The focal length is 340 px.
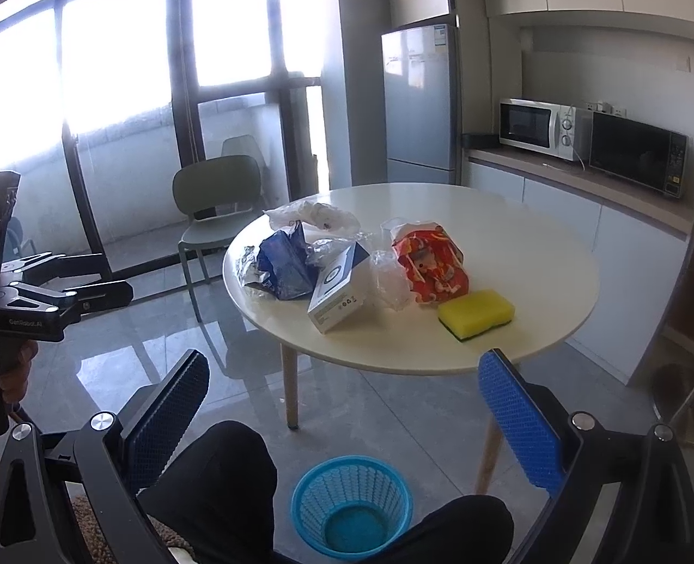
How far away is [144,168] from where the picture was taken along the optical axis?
212.2 cm

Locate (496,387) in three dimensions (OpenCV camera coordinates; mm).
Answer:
(51, 36, 103)

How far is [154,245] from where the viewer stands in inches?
94.19

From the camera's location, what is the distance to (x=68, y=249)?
2.29 metres

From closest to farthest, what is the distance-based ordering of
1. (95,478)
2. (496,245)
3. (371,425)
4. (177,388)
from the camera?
(95,478)
(177,388)
(496,245)
(371,425)

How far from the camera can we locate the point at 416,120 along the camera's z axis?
1.58m

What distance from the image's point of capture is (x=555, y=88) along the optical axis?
51.61 inches

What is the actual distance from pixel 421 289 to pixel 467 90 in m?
1.40

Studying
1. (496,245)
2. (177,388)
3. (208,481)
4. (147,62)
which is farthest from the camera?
(147,62)

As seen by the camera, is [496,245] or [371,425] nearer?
[496,245]

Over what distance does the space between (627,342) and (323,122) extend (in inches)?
87.43

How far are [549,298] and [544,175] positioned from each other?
97.7 centimetres

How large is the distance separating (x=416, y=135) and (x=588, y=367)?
4.612 feet

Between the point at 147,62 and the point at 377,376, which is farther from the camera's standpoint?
the point at 147,62

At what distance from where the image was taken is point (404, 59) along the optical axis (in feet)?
4.77

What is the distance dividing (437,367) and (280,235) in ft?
0.88

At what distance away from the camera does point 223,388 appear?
1255mm

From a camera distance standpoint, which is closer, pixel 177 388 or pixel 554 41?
pixel 177 388

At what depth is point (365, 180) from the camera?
6.825ft

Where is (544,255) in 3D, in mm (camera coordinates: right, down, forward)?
(362, -44, 540)

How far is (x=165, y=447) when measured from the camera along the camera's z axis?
80mm

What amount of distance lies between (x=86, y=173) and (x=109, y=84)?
2.272 ft

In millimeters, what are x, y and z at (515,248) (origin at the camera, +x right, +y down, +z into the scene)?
(315, -58, 572)
